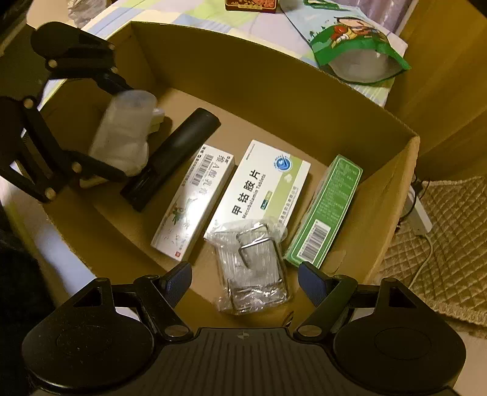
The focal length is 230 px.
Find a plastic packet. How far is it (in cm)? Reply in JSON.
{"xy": [249, 255], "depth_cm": 20.6}
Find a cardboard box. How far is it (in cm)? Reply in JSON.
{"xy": [268, 180], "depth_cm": 22.5}
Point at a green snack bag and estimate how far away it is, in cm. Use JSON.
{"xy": [352, 47], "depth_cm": 22.1}
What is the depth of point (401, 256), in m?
0.527
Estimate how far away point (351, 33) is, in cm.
22.6
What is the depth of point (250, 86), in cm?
20.6
